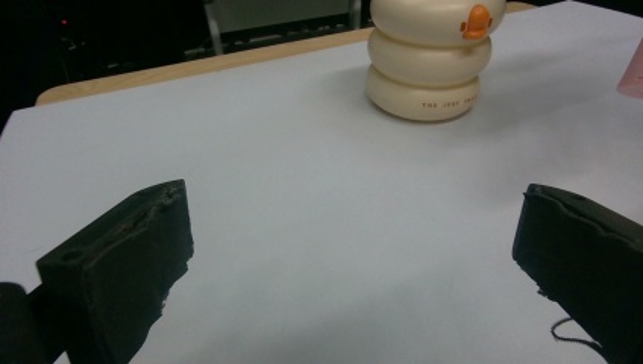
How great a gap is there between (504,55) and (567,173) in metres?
0.220

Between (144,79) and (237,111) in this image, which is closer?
(237,111)

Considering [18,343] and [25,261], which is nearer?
[18,343]

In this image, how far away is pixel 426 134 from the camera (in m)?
0.274

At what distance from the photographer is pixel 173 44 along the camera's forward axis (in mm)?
1557

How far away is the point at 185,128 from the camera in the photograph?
286 millimetres

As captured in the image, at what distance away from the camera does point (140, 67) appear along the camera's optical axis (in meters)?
1.641

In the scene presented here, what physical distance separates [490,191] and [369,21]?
184.2 centimetres

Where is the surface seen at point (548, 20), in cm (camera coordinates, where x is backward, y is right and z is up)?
(-48.4, 33.9, 24.0)

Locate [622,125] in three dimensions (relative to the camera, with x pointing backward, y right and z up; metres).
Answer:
(-0.280, 0.260, 0.049)

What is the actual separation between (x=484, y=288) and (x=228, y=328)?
13.2 cm

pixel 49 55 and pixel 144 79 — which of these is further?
pixel 49 55

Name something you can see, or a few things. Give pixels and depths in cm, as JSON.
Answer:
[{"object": "cup", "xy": [429, 61], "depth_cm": 24.6}]

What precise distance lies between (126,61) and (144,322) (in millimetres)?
1912

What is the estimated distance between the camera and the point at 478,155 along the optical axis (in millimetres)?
252

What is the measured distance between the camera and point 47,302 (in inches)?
2.10

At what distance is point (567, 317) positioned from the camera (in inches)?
6.25

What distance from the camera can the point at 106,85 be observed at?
1.291 ft
